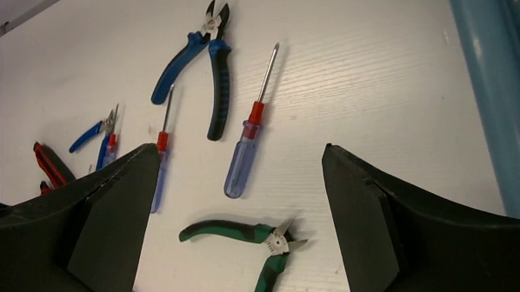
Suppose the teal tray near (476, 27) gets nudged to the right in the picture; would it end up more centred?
no
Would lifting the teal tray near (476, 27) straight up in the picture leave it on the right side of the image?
yes
